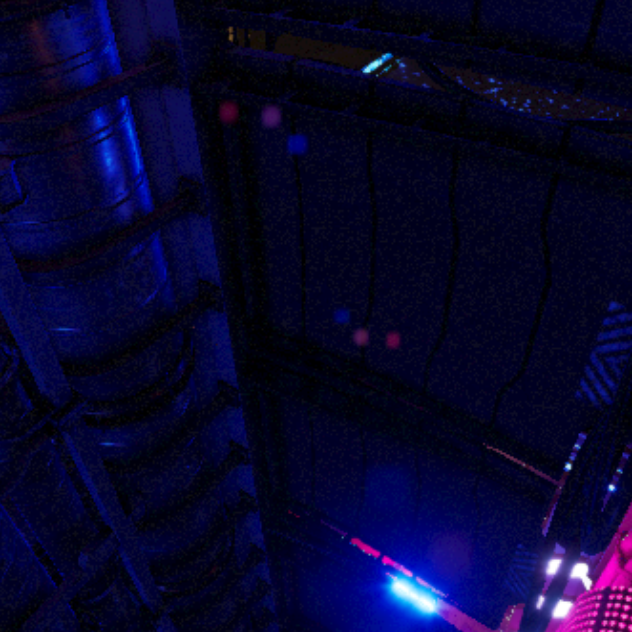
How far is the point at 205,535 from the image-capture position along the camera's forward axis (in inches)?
421

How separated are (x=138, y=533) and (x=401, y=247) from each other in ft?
19.8

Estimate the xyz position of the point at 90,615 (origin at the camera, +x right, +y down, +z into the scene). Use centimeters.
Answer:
(-337, 441, 985)

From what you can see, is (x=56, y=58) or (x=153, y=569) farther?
(x=153, y=569)

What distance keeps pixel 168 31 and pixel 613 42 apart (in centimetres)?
374

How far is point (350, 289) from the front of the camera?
7.05 metres

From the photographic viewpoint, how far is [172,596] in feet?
37.2

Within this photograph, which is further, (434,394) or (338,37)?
(434,394)

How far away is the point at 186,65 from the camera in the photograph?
217 inches

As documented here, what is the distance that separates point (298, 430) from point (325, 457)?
0.62 meters

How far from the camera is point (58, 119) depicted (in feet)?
16.0

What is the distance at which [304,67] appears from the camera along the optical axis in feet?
17.7

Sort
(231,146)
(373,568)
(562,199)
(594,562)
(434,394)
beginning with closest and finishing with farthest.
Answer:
(562,199) < (231,146) < (434,394) < (373,568) < (594,562)

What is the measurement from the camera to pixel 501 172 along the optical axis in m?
5.02

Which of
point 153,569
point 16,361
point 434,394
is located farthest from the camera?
point 153,569

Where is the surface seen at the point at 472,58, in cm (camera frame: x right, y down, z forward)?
(115, -190, 426)

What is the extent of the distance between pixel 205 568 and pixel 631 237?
930 centimetres

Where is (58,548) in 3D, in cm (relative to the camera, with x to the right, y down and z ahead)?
(-357, 316, 901)

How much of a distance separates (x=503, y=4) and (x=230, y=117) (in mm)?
2902

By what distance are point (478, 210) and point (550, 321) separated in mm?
1262

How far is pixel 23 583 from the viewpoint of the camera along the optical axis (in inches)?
294

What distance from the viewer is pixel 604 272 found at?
503cm

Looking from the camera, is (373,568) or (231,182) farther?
(373,568)
